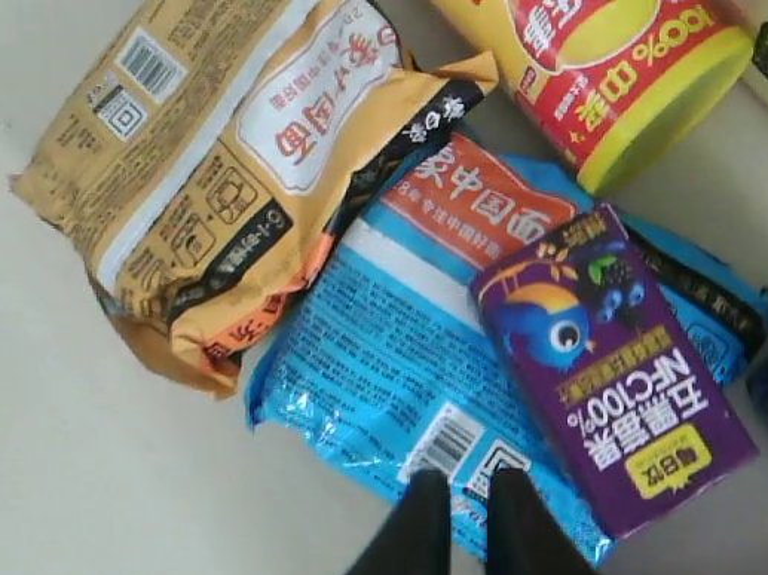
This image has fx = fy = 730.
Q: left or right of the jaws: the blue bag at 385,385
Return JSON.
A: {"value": "left"}
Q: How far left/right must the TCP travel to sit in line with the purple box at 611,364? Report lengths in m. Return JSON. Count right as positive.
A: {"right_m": 0.042}
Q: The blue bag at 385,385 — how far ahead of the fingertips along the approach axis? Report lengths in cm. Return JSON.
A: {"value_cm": 12.5}
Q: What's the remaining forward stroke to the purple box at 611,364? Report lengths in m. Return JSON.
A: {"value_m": 0.095}
